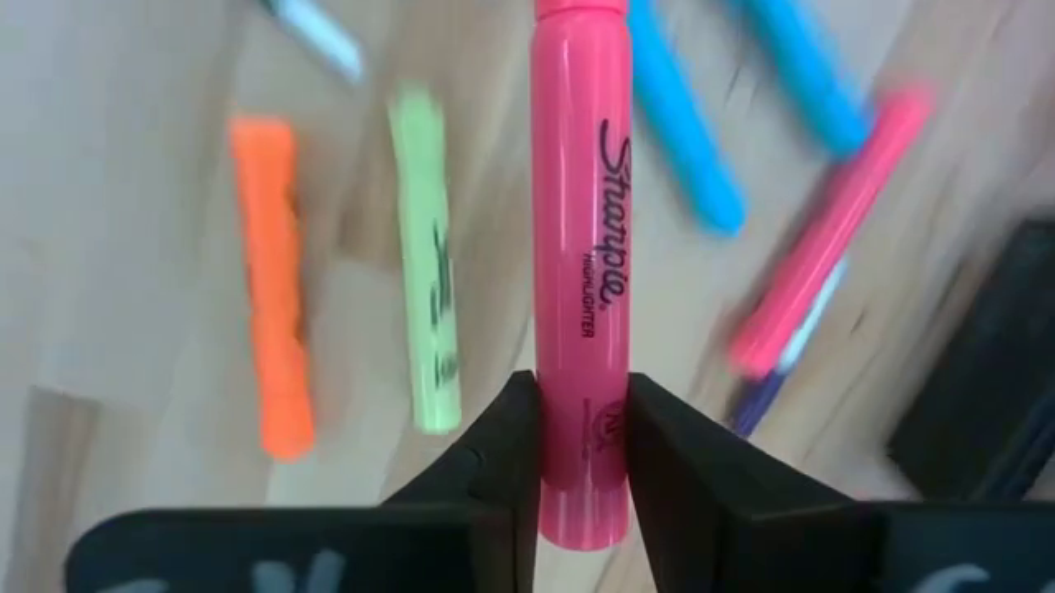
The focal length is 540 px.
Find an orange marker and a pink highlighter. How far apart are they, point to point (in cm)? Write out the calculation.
Orange marker: at (272, 297), depth ~ 18.0 cm
Pink highlighter: at (581, 247), depth ~ 8.8 cm
Difference across the image ~ 9.5 cm
Depth difference = 18.0 - 8.8 = 9.2 cm
Distance = sqrt(difference across the image**2 + depth difference**2) = sqrt(9.5**2 + 9.2**2) = 13.2 cm
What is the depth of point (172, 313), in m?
0.191
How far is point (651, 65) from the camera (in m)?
0.177
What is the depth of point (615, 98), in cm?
8.6
